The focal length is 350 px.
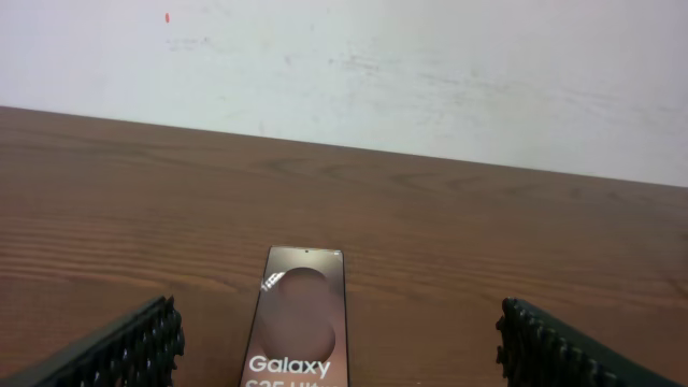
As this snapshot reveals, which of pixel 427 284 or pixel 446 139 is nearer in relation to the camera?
pixel 427 284

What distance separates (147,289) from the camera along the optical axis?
29.5 cm

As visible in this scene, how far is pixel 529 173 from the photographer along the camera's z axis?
0.665 meters

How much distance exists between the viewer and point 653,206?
630 millimetres

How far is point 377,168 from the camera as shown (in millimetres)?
570

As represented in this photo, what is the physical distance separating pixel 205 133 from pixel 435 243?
404mm

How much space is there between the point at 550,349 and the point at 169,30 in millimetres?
593

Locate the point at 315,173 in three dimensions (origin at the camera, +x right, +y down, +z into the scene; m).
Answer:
(-0.047, -0.031, 0.520)

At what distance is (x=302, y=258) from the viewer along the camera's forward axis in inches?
14.12

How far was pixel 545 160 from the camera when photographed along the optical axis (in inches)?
26.98

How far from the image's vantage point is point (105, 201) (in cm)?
38.5

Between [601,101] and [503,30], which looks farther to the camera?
[601,101]

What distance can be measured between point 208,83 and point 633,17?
0.699 metres

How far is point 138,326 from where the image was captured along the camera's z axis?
3.12 inches

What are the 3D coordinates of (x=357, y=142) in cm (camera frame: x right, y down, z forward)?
(1.8, -9.3, 62.7)

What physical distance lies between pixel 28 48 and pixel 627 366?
2.341ft

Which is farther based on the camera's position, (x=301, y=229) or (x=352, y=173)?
(x=352, y=173)

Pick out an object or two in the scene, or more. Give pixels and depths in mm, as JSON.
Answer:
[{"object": "phone", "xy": [301, 312], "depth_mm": 303}]
